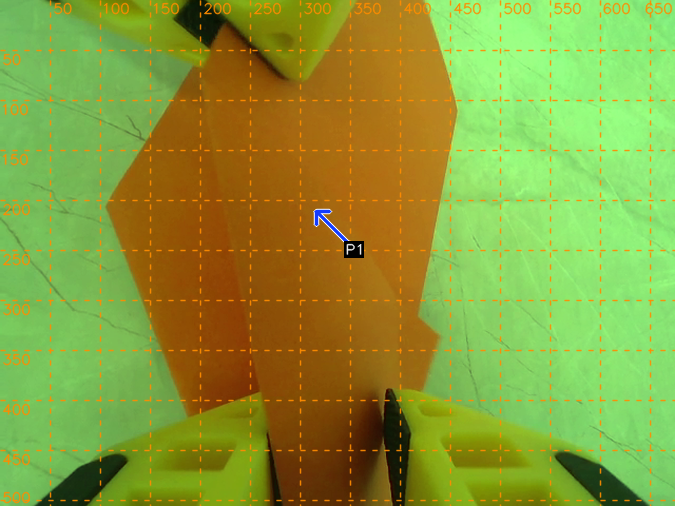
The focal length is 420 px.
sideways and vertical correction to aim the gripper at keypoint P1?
left: 0.5 centimetres, up: 4.3 centimetres
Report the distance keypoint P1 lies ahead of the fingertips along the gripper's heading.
1.2 centimetres
